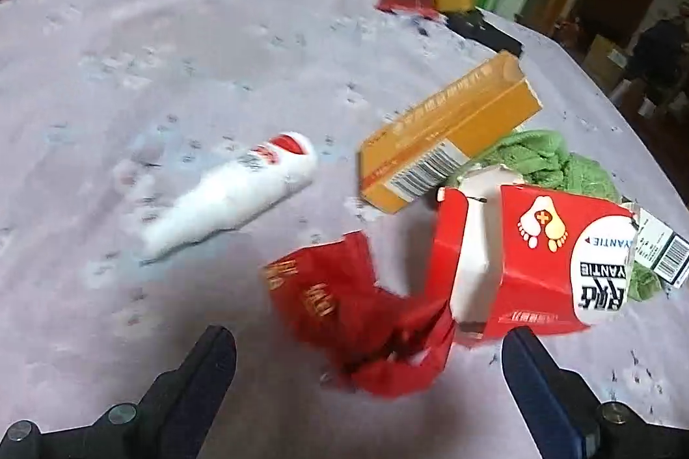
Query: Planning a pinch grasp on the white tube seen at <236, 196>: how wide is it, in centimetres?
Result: 3.1
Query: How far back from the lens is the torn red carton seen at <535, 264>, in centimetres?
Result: 15.0
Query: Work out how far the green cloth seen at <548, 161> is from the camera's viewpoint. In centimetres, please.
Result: 21.0
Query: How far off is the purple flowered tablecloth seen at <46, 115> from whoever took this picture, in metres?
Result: 0.203
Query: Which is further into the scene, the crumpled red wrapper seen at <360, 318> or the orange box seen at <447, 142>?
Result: orange box
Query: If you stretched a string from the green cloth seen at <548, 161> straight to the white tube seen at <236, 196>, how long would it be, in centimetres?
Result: 16.8
